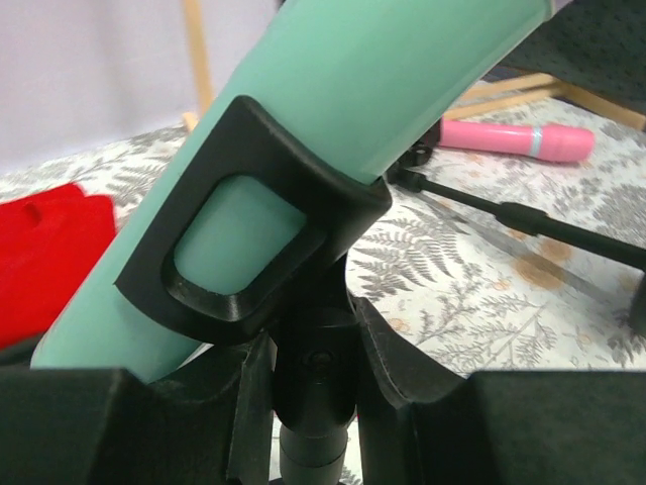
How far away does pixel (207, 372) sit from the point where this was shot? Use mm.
~81 mm

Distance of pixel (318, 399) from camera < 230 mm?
Yes

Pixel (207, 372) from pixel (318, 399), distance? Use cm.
~3.5 cm

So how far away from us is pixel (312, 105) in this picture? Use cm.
~6.8 cm

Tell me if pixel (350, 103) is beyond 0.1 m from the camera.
No

